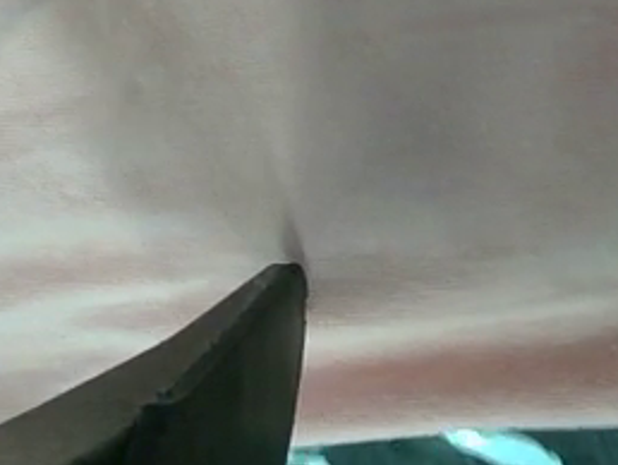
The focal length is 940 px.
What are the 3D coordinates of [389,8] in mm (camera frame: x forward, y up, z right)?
(120, 29, 10)

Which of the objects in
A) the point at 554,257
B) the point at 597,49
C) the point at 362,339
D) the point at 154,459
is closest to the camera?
the point at 154,459

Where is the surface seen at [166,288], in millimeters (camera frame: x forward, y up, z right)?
(167, -9, -23)

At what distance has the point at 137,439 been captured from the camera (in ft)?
0.29

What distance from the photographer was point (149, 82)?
138 mm

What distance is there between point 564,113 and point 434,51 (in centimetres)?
2.0

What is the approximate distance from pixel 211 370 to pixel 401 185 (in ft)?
0.15

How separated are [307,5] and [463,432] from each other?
0.325 ft

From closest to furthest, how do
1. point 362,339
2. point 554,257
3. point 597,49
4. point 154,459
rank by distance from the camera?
1. point 154,459
2. point 597,49
3. point 554,257
4. point 362,339

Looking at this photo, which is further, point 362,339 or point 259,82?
point 362,339

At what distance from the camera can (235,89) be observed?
0.14 meters

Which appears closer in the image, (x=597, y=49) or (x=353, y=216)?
(x=597, y=49)

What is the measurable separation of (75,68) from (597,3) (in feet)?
0.24

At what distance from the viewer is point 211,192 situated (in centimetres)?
15.0

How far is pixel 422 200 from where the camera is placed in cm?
14.1

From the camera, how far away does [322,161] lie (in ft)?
0.46

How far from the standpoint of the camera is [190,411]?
10.0 cm

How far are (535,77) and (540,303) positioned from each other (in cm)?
4.5

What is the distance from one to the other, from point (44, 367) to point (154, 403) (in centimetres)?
10.0

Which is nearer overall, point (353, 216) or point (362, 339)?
point (353, 216)

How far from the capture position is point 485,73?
124mm

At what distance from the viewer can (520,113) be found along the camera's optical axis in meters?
0.13

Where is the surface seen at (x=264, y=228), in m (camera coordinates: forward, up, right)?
(0.153, 0.001, -0.007)
